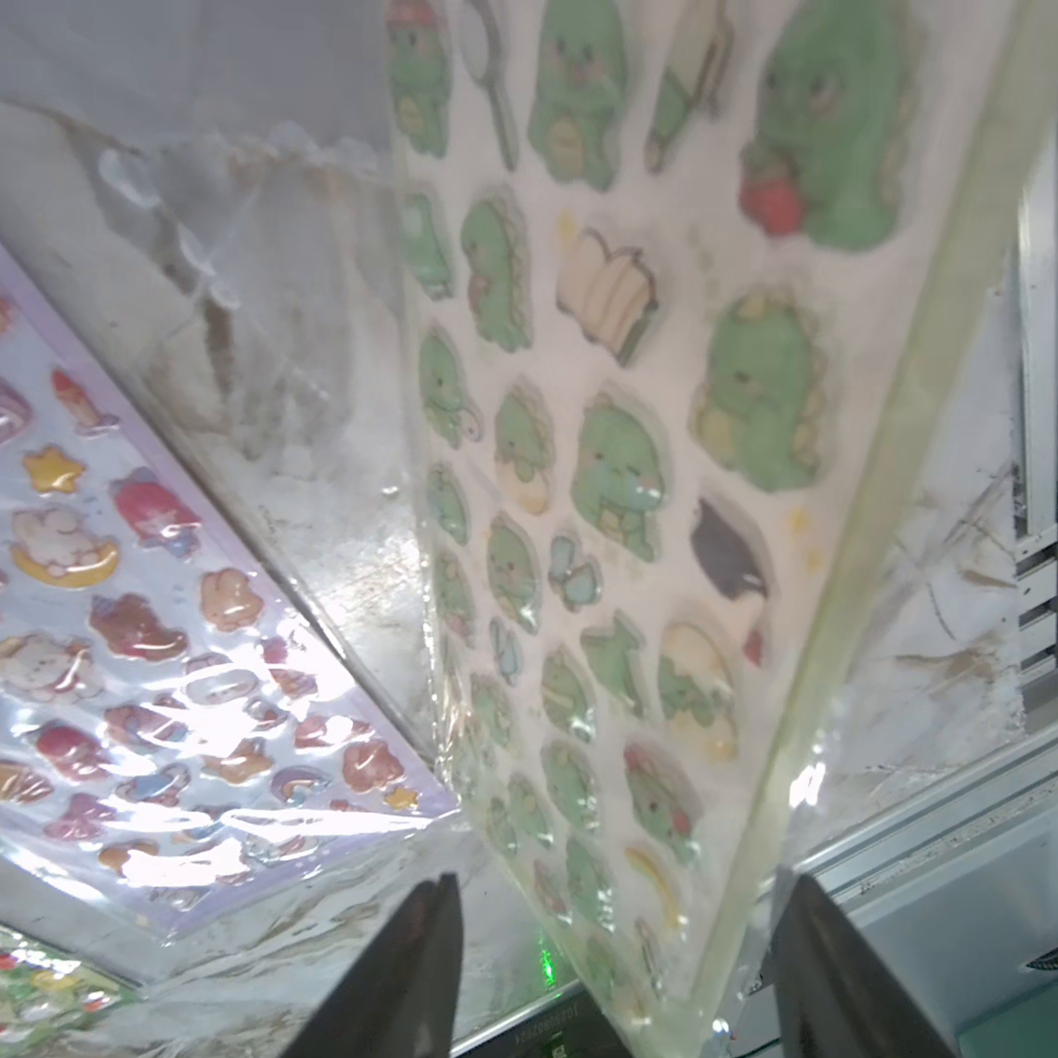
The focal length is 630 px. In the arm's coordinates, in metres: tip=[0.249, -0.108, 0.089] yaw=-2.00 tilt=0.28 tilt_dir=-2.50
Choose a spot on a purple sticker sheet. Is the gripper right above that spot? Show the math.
Purple sticker sheet: at (14, 613)
Where the gripper would land: (547, 587)
Gap right in the image ≈ -0.110 m
Gap up in the image ≈ 0.015 m (measured parallel to the ground, though from here the point appears below the landing spot)
Image right, in the arm's axes = (cos(yaw), sin(yaw)) = (cos(-2.00), sin(-2.00)) = (-0.416, -0.909)
Image up, in the arm's axes = (-sin(yaw), cos(yaw)) = (0.909, -0.416)
Move = gap right × image right + gap up × image up = -0.110 × (-0.416, -0.909) + 0.015 × (0.909, -0.416) = (0.059, 0.094) m
New position = tip + move = (0.249, -0.108) + (0.059, 0.094) = (0.308, -0.014) m
Distance to move = √(0.059² + 0.094²) = 0.111 m
Lined up (within 0.02 m)? 0.111 ≥ 0.02, so no
